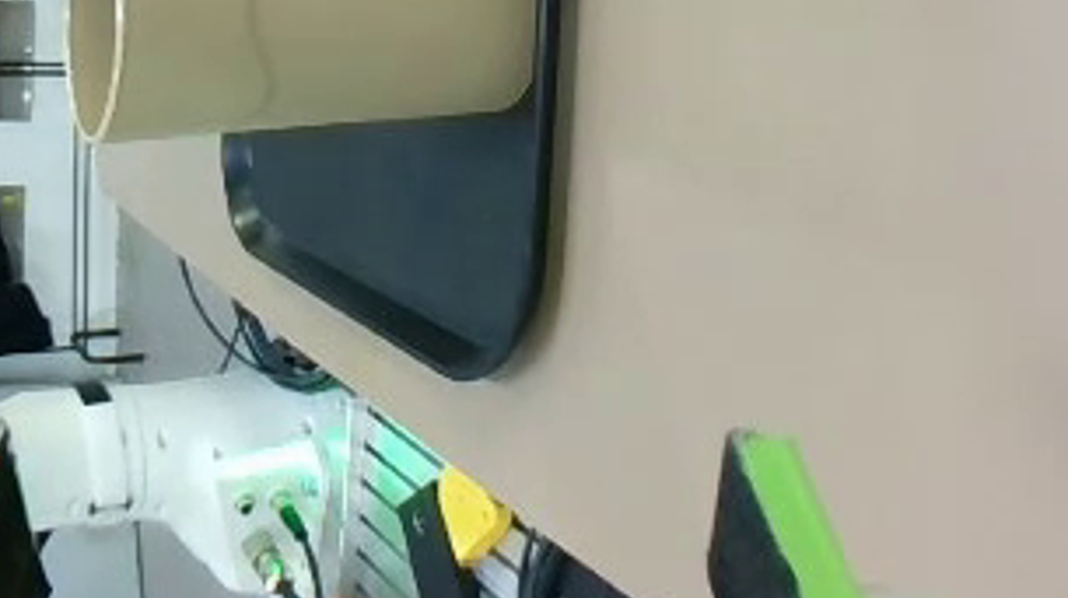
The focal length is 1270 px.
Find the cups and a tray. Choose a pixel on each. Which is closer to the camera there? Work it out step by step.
Cups: pixel (288, 15), depth ~ 40.4 cm
Tray: pixel (428, 222), depth ~ 53.0 cm
Compare the depths: 40.4 < 53.0
Answer: cups
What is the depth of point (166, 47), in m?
0.385
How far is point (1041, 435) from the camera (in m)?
0.259
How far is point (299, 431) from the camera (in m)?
0.980
